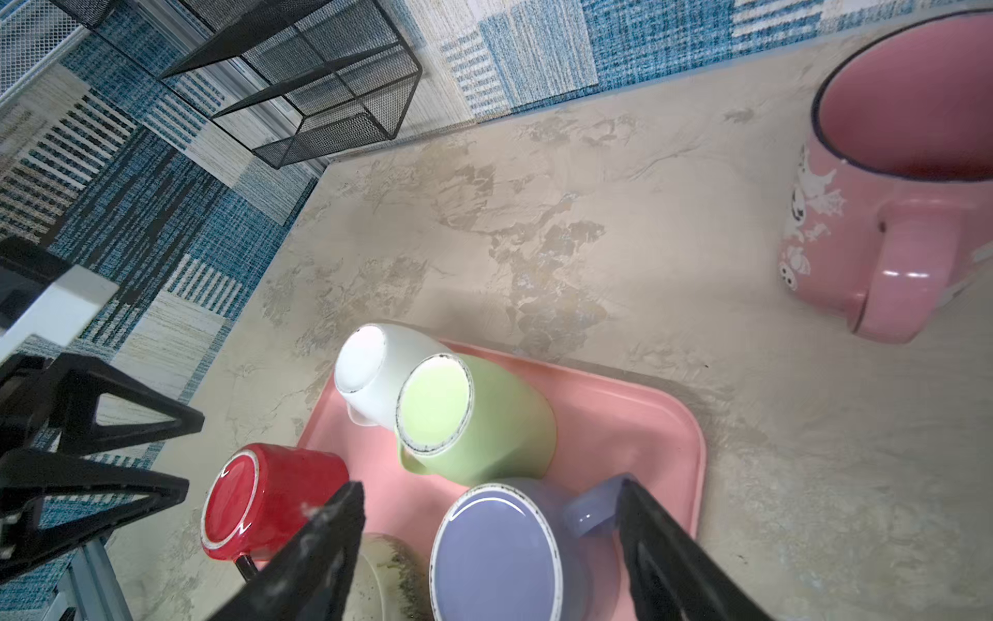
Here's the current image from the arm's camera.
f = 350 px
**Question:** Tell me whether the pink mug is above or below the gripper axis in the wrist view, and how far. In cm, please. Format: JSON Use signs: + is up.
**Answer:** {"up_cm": 6.4}

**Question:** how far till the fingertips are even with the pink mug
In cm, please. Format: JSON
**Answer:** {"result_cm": 8.0}

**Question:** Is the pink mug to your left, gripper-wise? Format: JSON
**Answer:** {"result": false}

